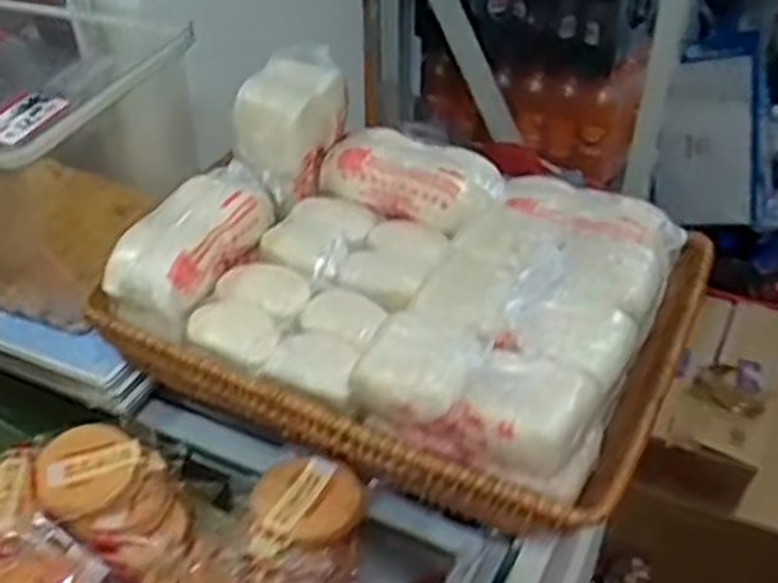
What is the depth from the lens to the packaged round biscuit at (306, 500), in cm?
61.1
